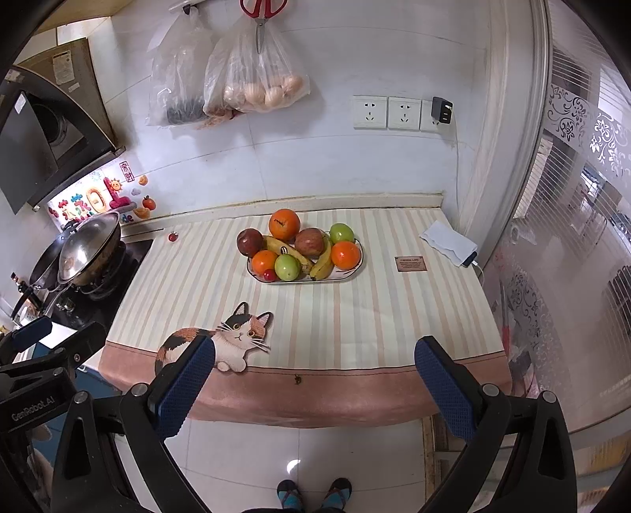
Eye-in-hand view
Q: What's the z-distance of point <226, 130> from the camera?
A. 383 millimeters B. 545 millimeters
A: B
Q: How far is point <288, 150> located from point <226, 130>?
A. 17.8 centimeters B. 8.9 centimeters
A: A
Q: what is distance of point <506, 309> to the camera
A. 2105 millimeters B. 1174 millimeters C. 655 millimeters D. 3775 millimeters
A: C
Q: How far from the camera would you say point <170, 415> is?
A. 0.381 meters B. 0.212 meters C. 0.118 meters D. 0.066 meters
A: D
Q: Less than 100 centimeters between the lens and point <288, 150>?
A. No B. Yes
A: B
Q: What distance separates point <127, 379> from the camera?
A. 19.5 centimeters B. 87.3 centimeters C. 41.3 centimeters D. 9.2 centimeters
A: C
